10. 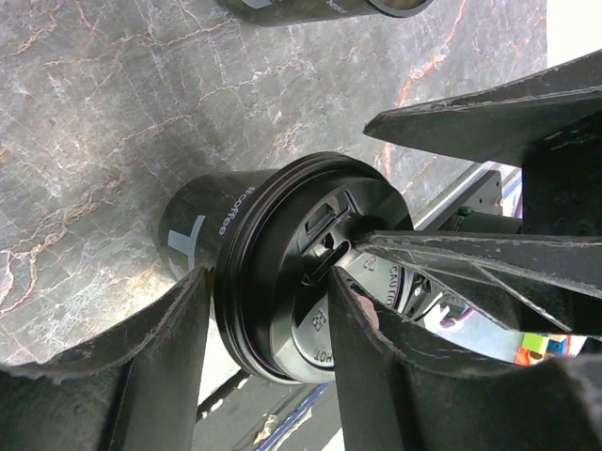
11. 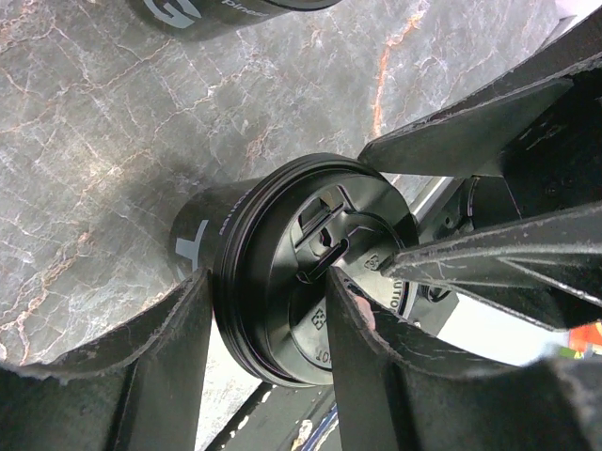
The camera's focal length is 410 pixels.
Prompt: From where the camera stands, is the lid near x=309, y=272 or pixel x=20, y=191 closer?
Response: The lid near x=309, y=272

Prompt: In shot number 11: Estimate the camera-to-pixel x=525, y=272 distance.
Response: 144 mm

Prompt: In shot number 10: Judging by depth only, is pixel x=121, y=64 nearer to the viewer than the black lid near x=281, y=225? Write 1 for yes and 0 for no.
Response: 0

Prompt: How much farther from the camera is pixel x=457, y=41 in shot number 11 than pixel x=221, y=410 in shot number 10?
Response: 108 mm

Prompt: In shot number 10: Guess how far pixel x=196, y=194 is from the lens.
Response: 191 mm

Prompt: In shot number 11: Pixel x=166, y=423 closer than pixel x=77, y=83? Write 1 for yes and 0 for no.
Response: 1

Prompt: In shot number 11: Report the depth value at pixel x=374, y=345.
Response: 81 mm

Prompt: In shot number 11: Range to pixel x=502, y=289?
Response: 159 mm

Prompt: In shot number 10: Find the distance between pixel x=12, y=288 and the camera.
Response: 164 mm

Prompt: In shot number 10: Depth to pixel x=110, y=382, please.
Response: 55 mm

